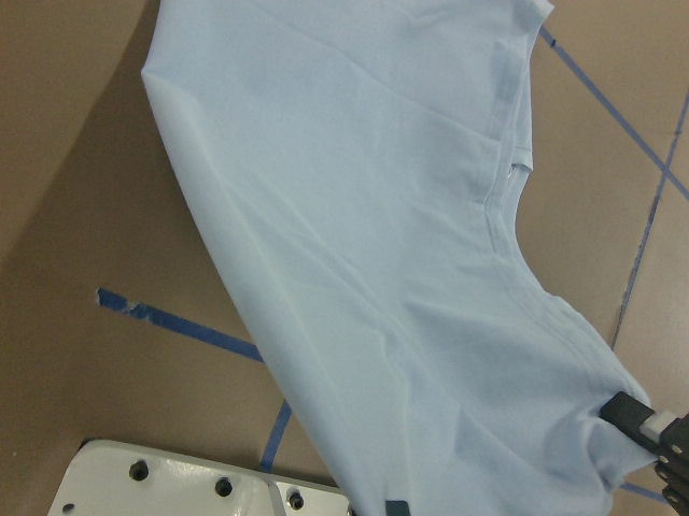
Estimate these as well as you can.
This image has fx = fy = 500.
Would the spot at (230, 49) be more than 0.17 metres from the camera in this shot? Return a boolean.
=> True
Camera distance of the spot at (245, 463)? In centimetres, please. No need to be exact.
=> 37
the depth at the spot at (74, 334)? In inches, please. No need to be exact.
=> 12
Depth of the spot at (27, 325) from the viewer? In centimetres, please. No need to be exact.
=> 29
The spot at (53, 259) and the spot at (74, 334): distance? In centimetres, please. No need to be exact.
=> 5
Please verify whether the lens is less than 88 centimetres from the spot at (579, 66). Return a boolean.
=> True
